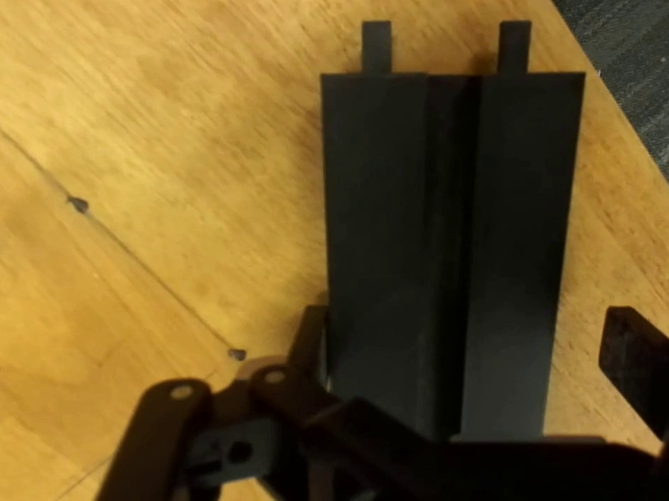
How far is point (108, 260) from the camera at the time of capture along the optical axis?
0.169 m

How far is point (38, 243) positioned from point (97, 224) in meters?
0.020

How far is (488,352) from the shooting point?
0.147 m

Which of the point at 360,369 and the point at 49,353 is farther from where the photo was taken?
the point at 49,353

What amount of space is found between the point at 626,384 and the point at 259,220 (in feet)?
0.392

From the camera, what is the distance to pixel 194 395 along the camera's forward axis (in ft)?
0.348

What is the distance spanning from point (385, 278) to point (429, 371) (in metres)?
0.036

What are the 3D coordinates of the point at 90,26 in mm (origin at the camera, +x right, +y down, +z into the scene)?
(-67, -62, 147)

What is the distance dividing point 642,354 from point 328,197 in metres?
0.095

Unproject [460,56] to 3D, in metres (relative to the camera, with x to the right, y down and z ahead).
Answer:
(0.036, -0.056, 0.146)

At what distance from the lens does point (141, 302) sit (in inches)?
6.81

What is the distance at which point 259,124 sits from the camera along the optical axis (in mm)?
154

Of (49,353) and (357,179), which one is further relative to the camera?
(49,353)

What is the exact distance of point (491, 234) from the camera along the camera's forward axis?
13.6cm

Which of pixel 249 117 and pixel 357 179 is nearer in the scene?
pixel 357 179

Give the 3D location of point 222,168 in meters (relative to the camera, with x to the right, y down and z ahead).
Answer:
(-0.034, -0.025, 0.159)

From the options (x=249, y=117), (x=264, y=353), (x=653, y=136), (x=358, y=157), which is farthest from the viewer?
(x=653, y=136)

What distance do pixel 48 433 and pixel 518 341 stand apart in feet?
0.542

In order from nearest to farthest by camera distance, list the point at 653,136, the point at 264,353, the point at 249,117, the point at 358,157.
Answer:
1. the point at 358,157
2. the point at 249,117
3. the point at 264,353
4. the point at 653,136

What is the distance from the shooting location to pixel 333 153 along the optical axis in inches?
5.16

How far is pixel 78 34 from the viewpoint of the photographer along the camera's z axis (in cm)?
14.8

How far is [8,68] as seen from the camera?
15.1cm

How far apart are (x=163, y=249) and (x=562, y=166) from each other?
122mm
